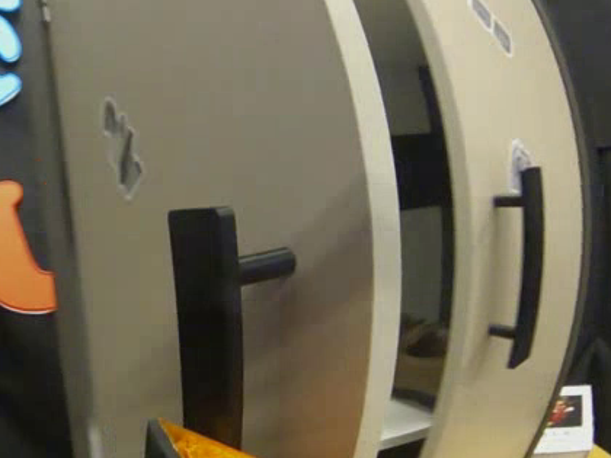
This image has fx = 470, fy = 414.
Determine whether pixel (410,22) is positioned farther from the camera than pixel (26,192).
no
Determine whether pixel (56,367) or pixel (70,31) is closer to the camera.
pixel (70,31)
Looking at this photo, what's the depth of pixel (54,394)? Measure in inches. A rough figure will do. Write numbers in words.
thirty-two inches
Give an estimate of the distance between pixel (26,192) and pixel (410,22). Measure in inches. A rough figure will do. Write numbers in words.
twenty-nine inches
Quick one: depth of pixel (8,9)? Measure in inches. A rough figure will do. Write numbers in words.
twenty-nine inches
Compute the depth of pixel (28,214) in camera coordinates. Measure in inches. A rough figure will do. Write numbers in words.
thirty inches
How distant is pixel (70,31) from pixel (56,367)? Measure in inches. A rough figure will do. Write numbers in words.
thirty-two inches
